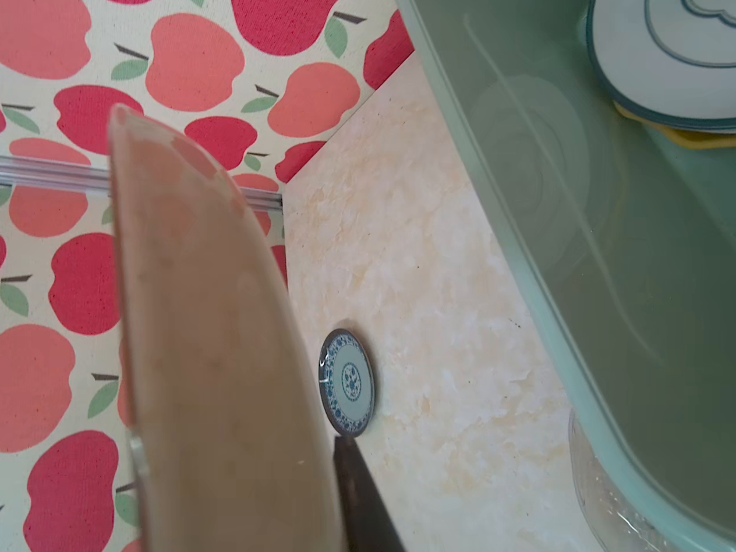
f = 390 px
The range from the camera to the spot at 315,178 is 75.9 cm.
From the look of it, the white lettered plate seen at 732,10 is 26.1 cm from the camera.
The distance of the spot at 362,301 from the spot at 116,30 is about 49.8 cm.
Along the camera's viewing axis, the spot at 221,119 is 63.3 cm out.
The spot at 116,30 lies at roughly 43.4 cm from the camera.
